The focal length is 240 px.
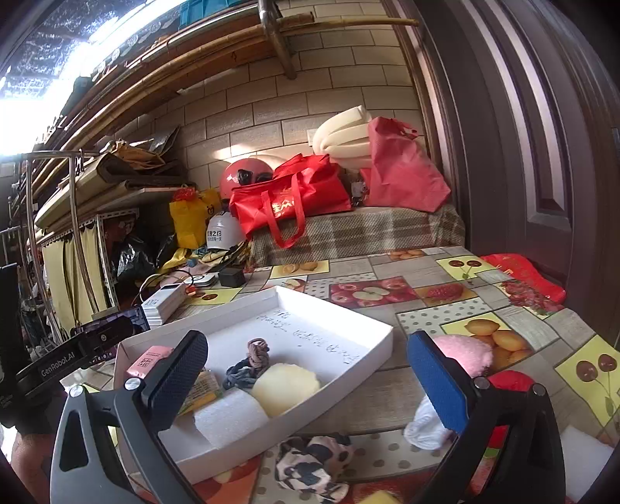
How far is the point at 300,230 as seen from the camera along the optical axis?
0.725m

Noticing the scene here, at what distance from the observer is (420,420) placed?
5.50 inches

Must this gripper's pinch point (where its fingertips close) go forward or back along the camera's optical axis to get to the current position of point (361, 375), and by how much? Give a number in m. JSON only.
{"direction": "forward", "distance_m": 0.090}

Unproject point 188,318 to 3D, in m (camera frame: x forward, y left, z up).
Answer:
(0.340, 0.187, -0.088)

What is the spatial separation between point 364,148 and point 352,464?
85.2 centimetres

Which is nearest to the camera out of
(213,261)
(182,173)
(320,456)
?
(320,456)

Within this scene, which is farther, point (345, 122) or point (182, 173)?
point (182, 173)

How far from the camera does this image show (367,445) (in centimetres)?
15.1

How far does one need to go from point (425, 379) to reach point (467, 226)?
0.795m

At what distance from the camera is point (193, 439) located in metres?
0.162

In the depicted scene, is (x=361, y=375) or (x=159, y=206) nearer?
(x=361, y=375)

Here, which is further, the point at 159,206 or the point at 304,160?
the point at 159,206

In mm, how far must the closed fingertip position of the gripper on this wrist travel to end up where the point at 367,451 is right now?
126

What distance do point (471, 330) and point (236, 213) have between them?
0.784 m

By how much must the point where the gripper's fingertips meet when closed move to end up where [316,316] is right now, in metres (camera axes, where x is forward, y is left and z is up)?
(0.223, -0.014, -0.043)

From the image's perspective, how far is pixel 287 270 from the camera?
0.643 metres

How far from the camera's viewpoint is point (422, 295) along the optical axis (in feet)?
1.279

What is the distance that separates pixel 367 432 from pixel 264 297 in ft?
0.982

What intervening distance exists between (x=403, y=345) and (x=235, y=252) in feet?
2.460

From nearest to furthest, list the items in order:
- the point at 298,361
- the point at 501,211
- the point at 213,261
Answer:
the point at 298,361 < the point at 501,211 < the point at 213,261

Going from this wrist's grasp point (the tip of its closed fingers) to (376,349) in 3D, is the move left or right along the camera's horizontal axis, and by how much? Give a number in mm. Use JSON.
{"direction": "right", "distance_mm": 71}

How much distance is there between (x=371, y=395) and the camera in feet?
0.686

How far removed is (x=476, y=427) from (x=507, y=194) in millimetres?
916

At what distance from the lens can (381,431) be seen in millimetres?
162

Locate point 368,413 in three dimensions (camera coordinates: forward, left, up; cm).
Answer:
(18.7, -5.8, -14.0)

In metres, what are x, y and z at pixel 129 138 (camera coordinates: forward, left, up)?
(1.101, 1.178, 0.826)

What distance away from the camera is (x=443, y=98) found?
0.611 meters
